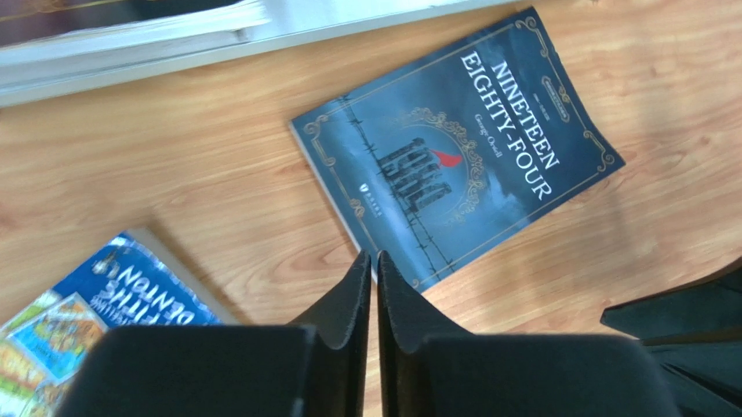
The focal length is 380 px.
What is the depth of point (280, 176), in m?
0.27
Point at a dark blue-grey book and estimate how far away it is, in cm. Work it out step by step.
Location: (459, 145)
Edge pixels: (408, 64), (509, 237)
Size in the image = √((509 - 408)² + (237 - 64)²) = 200 px
Real size ≈ 14.3 cm
Depth = focal length × real size / size in the image = 380 × 14.3 / 200 = 27.2 cm
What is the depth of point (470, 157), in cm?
27.3
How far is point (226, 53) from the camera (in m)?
0.21
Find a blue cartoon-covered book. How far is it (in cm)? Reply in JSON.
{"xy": [130, 287], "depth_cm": 21.8}
